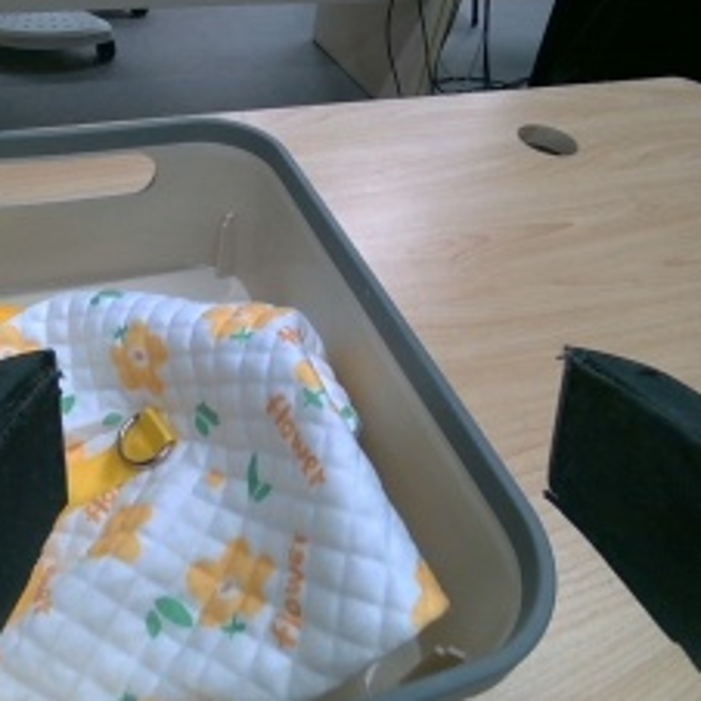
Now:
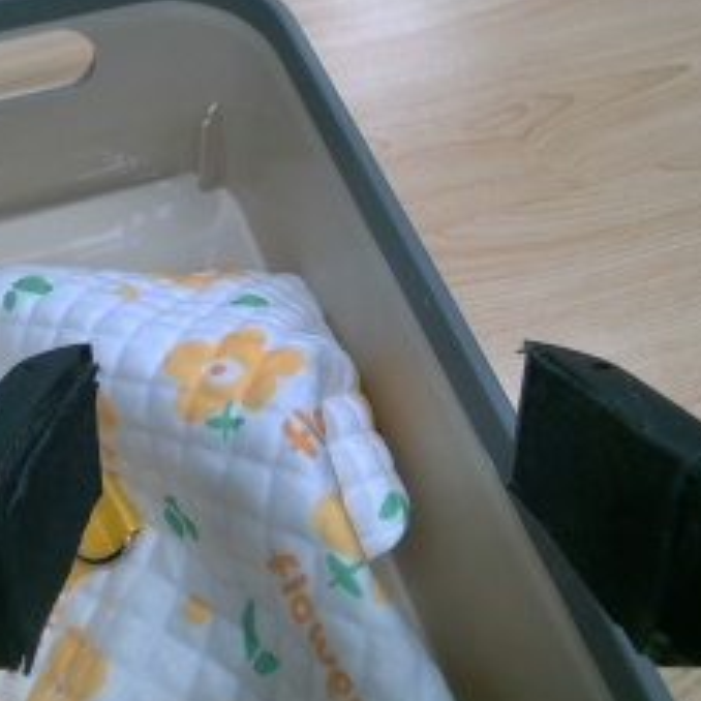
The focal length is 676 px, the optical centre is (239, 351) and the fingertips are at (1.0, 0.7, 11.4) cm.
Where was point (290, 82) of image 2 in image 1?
[287, 193]
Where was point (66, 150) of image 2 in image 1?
[127, 238]
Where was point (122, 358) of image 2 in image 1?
[174, 317]
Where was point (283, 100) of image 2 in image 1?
[279, 201]
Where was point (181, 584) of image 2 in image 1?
[204, 467]
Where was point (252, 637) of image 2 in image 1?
[254, 480]
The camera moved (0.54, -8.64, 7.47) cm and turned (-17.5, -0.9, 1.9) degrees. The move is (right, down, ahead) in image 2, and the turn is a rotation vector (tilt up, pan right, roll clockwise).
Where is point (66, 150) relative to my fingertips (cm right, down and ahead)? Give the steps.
Same point in image 1: (127, 238)
Lens distortion: small
Without the rotation = (127, 238) rotated by (17.5, 0.9, -1.9) degrees = (119, 12)
Shift in y = 12 − 150 = -138 px
Pixels from centre = 12 − 351 = -339 px
Depth = (focal length × move down − pixels from centre × move ahead) ÷ shift = (676 × (-8.64) − (-339) × 7.47) ÷ (-138) = (-5840.64 − (-2532.33)) ÷ (-138) = -3308.31 ÷ (-138) = 24.0 cm
Right of the camera = (x − centre x) × depth ÷ focal length = (66 − 239) × 24.0 ÷ 676 = -6.1 cm
Down from the camera = (y − centre y) × depth ÷ focal length = (150 − 351) × 24.0 ÷ 676 = -7.1 cm
From the fingertips = (right, down, depth) − fingertips = (-6.1, -7.1, 24.0) − (1.0, 0.7, 11.4) = (-7.1, -7.8, 12.6) cm
Is that point where the fingertips would close? no
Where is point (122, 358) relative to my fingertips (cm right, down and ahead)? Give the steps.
Same point in image 1: (174, 317)
Lens distortion: small
Without the rotation = (174, 317) rotated by (17.5, 0.9, -1.9) degrees = (176, 102)
Shift in y = 102 − 358 = -256 px
Pixels from centre = 102 − 351 = -249 px
Depth = (focal length × move down − pixels from centre × move ahead) ÷ shift = (676 × (-8.64) − (-249) × 7.47) ÷ (-256) = (-5840.64 − (-1860.03)) ÷ (-256) = -3980.61 ÷ (-256) = 15.5 cm
Right of the camera = (x − centre x) × depth ÷ focal length = (122 − 239) × 15.5 ÷ 676 = -2.7 cm
Down from the camera = (y − centre y) × depth ÷ focal length = (358 − 351) × 15.5 ÷ 676 = 0.2 cm
From the fingertips = (right, down, depth) − fingertips = (-2.7, 0.2, 15.5) − (1.0, 0.7, 11.4) = (-3.7, -0.5, 4.1) cm
Is that point where the fingertips would close? no
